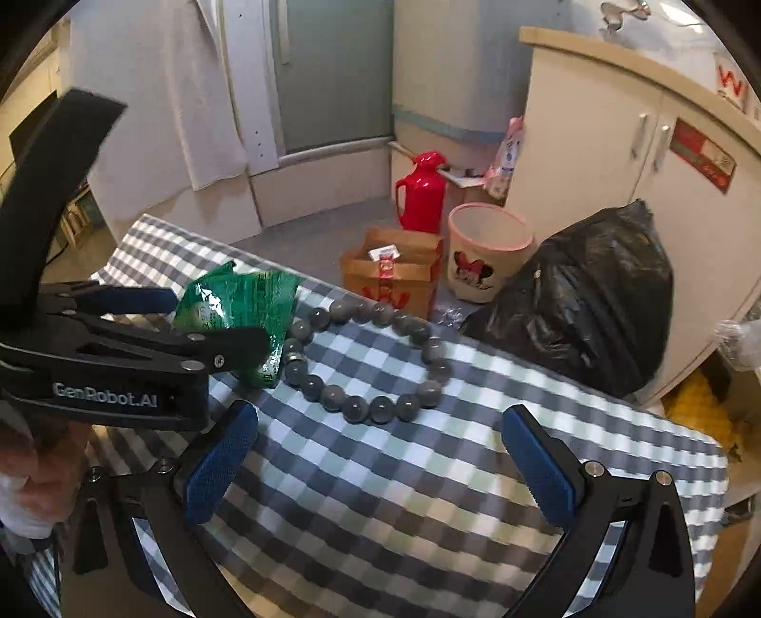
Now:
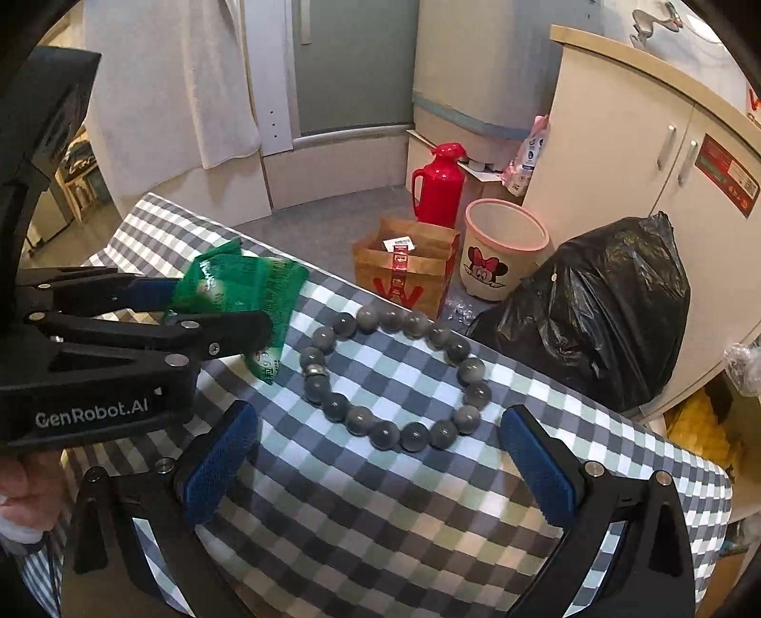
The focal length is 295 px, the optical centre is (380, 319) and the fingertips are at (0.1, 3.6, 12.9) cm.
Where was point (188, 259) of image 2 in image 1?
[183, 271]
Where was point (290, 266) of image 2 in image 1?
[278, 275]
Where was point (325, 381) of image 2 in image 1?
[303, 366]
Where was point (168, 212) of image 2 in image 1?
[163, 231]
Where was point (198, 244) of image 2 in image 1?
[192, 257]
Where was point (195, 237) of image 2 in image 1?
[189, 252]
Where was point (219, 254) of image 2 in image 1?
[212, 276]
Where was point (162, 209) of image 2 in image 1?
[157, 229]
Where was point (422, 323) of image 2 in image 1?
[387, 311]
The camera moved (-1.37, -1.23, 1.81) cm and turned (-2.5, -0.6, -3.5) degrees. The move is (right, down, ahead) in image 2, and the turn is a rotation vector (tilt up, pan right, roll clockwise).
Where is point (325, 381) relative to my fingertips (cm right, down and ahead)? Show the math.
Match in image 1: (303, 366)
Lens distortion: small
Without the rotation = (303, 366) rotated by (2.5, 0.6, 3.5) degrees = (304, 348)
Parallax in y = 348 − 381 = -33 px
Pixels from centre = 348 − 319 = 29 px
Depth = (focal length × move down − pixels from centre × move ahead) / parallax = (295 × (-1.23) − 29 × 1.81) / (-33) = (-362.85 − 52.49) / (-33) = -415.34 / (-33) = 12.6 cm
Right of the camera = (x − centre x) × depth / focal length = (325 − 380) × 12.6 / 295 = -2.3 cm
Down from the camera = (y − centre y) × depth / focal length = (381 − 319) × 12.6 / 295 = 2.6 cm
From the fingertips = (right, down, depth) − fingertips = (-2.3, 2.6, 12.6) − (0.1, 3.6, 12.9) = (-2.4, -1.0, -0.3) cm
Between the fingers? maybe
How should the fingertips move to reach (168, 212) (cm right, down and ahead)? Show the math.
Match in image 1: (163, 231)
Lens distortion: too large to triangulate
Depth ≈ 19.4 cm
Right of the camera ≈ -18.4 cm
Down from the camera ≈ -9.3 cm
From the fingertips = (right, down, depth) − fingertips = (-18.4, -9.3, 19.4) − (0.1, 3.6, 12.9) = (-18.5, -12.9, 6.5) cm
Between the fingers? no
